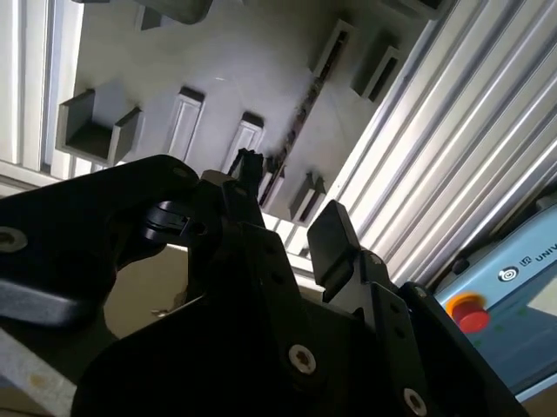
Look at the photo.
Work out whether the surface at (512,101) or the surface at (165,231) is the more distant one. It would be the surface at (512,101).
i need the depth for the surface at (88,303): 0.061 meters from the camera.
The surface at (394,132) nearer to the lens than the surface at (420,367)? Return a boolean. False
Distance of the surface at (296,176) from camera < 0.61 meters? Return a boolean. True
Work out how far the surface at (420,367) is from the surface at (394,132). I get 0.227 meters.
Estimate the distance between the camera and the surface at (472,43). Looks like 0.237 meters.
